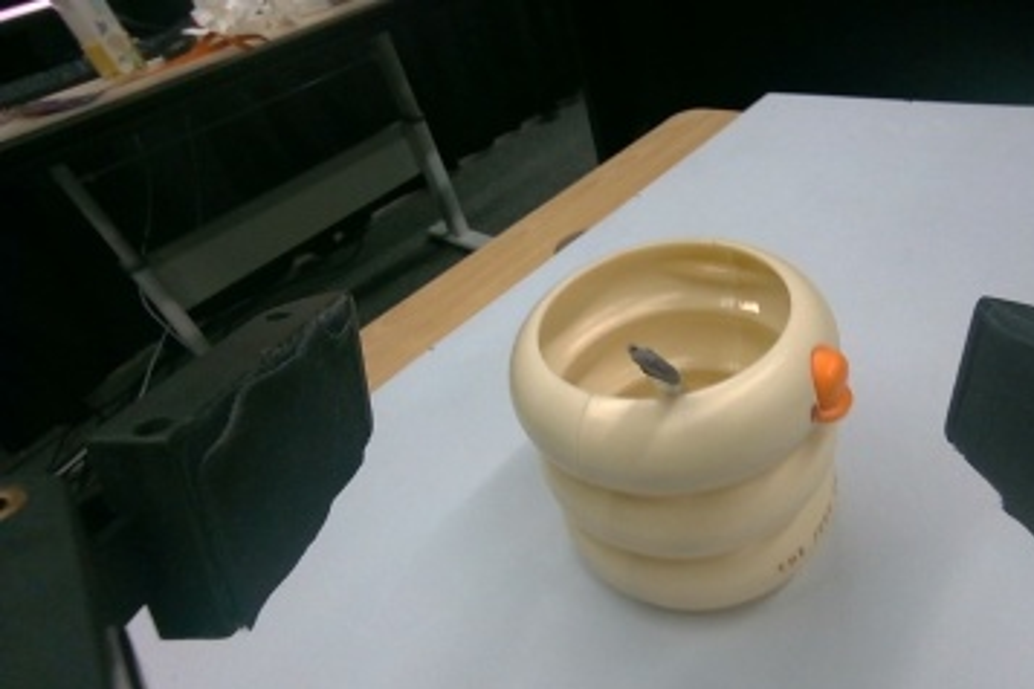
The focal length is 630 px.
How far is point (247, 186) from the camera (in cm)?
165.7
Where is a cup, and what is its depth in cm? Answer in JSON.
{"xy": [682, 479], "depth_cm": 16.9}
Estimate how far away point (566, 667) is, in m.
0.216
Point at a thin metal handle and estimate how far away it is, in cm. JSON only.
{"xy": [656, 363], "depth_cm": 15.1}
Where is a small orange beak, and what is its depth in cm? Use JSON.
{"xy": [829, 383], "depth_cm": 17.0}
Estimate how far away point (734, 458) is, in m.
0.167
